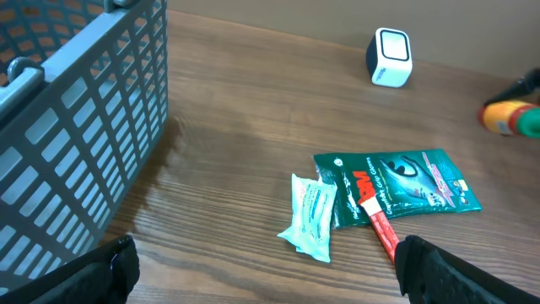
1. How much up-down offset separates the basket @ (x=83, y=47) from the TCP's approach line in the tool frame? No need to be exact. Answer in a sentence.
I'd say 55 millimetres up.
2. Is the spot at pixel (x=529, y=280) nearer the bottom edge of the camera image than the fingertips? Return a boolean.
True.
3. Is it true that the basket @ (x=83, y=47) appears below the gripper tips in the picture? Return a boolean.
False.
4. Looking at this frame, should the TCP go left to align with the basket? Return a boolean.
true
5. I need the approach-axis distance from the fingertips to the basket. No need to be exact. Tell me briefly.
About 129 millimetres along the axis.
